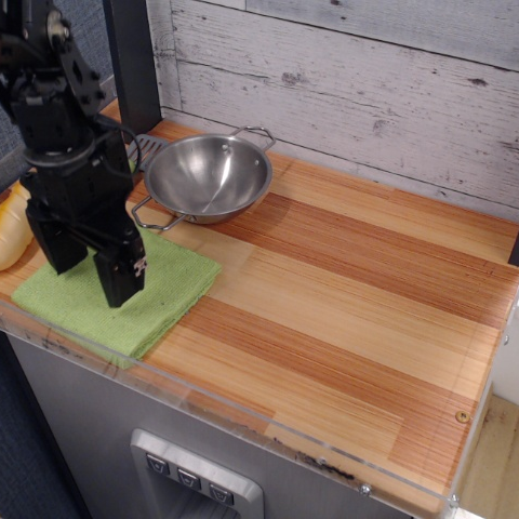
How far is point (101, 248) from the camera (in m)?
0.41
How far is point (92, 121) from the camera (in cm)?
36.3
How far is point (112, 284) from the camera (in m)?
0.40
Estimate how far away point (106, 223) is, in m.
0.39
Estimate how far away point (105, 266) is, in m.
0.39
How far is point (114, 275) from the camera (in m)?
0.40
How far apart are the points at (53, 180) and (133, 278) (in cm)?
8.5
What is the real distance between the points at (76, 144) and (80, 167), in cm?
1.7
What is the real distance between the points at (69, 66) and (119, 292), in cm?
14.4
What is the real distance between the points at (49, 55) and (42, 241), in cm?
15.4
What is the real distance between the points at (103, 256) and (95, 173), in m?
0.05
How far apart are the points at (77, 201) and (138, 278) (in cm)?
7.2
